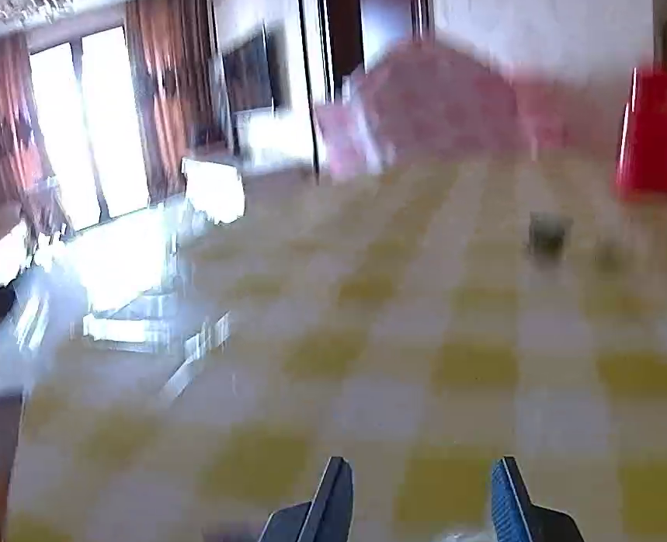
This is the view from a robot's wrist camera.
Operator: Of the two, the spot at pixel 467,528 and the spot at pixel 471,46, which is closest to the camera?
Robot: the spot at pixel 467,528
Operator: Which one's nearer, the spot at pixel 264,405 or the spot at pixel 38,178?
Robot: the spot at pixel 264,405
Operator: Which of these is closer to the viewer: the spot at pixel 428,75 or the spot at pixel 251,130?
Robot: the spot at pixel 428,75
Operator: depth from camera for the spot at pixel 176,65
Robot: 5.01 m
